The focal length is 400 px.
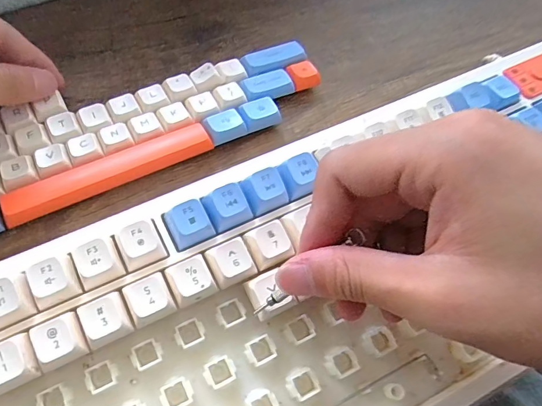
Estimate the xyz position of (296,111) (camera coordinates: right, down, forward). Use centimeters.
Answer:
(1.4, -5.7, 25.8)

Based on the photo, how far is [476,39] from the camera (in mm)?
311

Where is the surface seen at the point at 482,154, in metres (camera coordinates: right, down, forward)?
(0.055, -0.013, 0.114)

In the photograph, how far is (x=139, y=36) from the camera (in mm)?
269

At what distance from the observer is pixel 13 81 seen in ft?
0.635

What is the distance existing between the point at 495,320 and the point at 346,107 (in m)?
0.177

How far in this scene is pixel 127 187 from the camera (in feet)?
0.704

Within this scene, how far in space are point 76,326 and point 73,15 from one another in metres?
0.224

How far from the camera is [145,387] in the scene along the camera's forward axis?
156 mm

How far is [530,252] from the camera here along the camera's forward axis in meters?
0.110

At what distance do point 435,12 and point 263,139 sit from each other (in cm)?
17.9

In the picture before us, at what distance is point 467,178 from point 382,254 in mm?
37

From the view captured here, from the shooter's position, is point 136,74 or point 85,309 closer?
point 85,309

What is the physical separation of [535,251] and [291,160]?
103 mm

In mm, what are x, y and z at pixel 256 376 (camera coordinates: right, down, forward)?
(-7, 72, 166)

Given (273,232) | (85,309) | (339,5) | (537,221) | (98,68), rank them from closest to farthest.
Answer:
1. (537,221)
2. (85,309)
3. (273,232)
4. (98,68)
5. (339,5)

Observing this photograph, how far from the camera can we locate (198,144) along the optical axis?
8.85 inches

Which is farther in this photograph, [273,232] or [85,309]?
[273,232]

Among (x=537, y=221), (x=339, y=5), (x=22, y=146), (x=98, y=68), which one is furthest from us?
(x=339, y=5)

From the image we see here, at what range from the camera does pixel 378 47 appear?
296mm

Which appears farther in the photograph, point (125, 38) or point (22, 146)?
point (125, 38)

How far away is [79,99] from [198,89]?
73mm

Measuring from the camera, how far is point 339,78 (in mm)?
277
